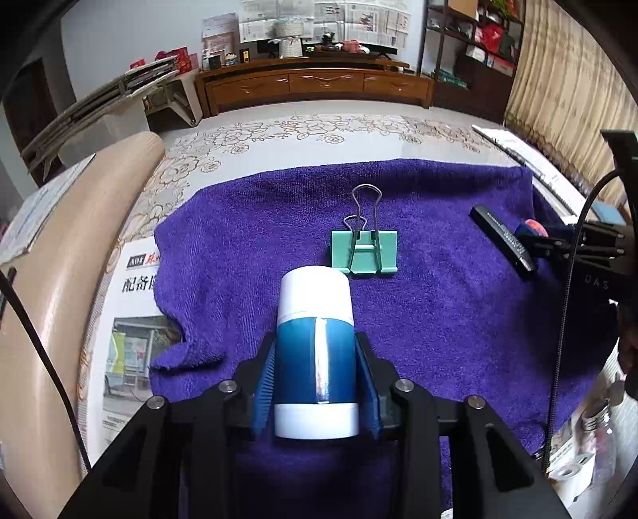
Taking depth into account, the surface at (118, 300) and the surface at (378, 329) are 18.9cm apart.
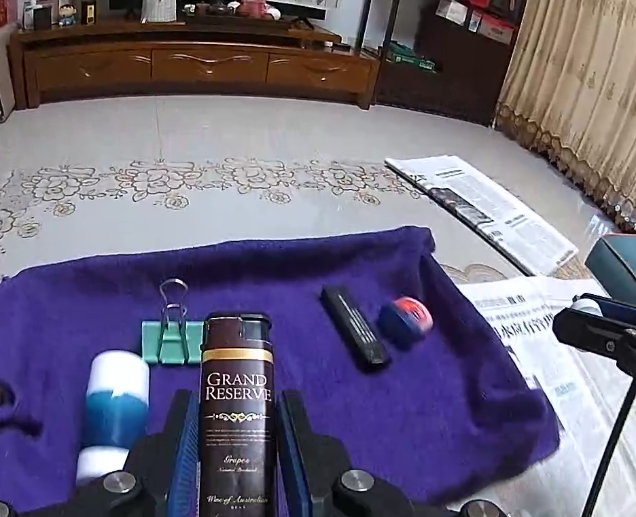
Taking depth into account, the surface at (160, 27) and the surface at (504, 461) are 194.7cm apart.
